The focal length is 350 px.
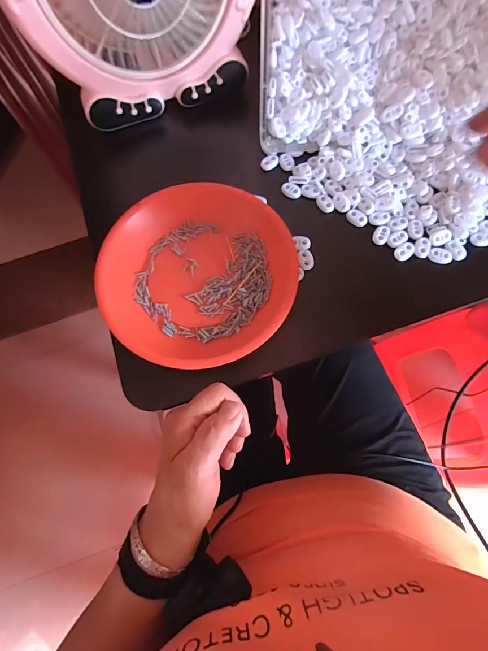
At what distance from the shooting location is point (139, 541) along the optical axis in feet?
0.835

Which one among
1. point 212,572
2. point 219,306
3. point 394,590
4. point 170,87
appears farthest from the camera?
point 170,87

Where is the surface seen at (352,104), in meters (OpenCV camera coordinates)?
(0.118, -0.241, 0.382)

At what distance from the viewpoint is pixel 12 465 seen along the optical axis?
52.32 inches

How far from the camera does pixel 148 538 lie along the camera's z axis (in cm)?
25.3

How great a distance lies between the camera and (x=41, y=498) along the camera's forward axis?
1.342 meters

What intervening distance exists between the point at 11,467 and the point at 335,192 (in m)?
1.532

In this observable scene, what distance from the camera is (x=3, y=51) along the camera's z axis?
43.8 centimetres

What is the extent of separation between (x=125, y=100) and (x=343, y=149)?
0.257m

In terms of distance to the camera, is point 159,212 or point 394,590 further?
point 159,212

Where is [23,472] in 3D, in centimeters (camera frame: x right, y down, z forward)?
(-85.3, 56.7, 133.8)

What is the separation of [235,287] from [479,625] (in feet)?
0.970

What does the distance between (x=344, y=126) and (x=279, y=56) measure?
104 millimetres

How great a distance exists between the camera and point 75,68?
361mm

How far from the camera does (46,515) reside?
132.3 cm

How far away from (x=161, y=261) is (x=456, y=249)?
0.308 meters

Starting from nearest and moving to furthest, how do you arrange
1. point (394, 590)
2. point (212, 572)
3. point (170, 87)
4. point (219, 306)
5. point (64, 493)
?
point (394, 590), point (212, 572), point (219, 306), point (170, 87), point (64, 493)

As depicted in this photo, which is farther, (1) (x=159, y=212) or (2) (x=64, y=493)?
(2) (x=64, y=493)

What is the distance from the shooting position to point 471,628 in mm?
200

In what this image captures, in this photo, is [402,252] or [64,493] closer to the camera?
[402,252]

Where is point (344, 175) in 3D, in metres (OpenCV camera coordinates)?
(0.112, -0.167, 0.390)

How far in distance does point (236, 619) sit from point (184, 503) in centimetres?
8.0

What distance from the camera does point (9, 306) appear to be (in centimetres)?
142.7
